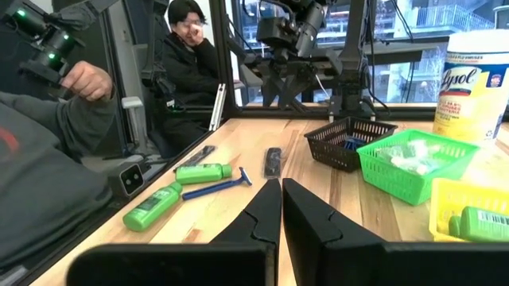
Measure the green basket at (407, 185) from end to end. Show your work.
Actual size ≈ 14.8 cm
Endpoints: (357, 151), (457, 178)
Size in pixels = √((457 - 357)² + (178 - 151)²) = 104 px
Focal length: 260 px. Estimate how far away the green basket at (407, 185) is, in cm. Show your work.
Depth = focal length · actual size / size in pixels = 260 · 14.8 / 104 = 37.0 cm
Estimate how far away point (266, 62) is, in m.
0.450
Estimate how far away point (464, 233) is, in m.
0.263
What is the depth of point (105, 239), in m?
0.346
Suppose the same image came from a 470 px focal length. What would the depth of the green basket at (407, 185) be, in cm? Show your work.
Depth = focal length · actual size / size in pixels = 470 · 14.8 / 104 = 66.9 cm
